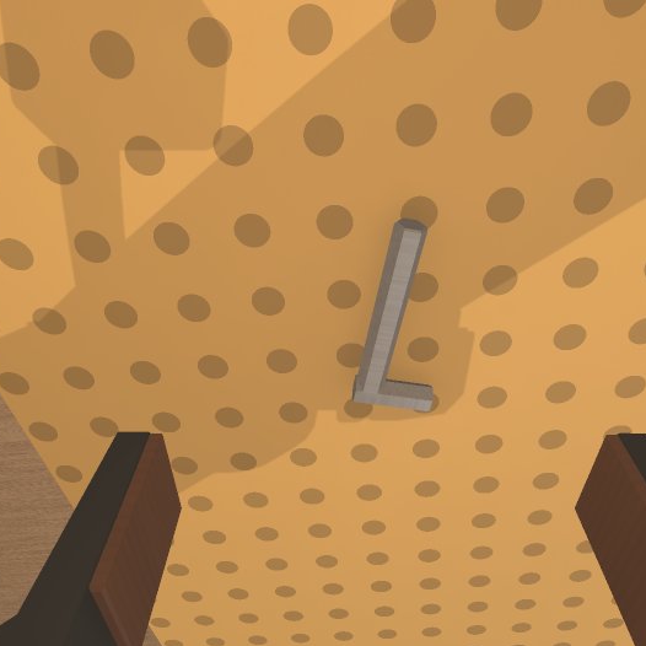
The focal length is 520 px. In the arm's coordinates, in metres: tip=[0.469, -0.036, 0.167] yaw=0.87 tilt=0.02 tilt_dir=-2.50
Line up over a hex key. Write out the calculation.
Hex key: at (389, 323)
Where the gripper would land: (370, 295)
Error right in the image ~ 0.006 m
Error up in the image ~ -0.004 m
Image right, in the arm's axes = (cos(yaw), sin(yaw)) = (cos(0.87), sin(0.87)) = (0.645, 0.764)
Image up, in the arm's axes = (-sin(yaw), cos(yaw)) = (-0.764, 0.645)
Move = error right * image right + error up * image up = 0.006 * (0.645, 0.764) + (-0.004) * (-0.764, 0.645) = (0.007, 0.002) m
New position = tip + move = (0.469, -0.036) + (0.007, 0.002) = (0.476, -0.034) m
Length of the move = sqrt(0.007**2 + 0.002**2) = 0.007 m
Already lined up (within 0.02 m)? 0.007 < 0.02, so yes
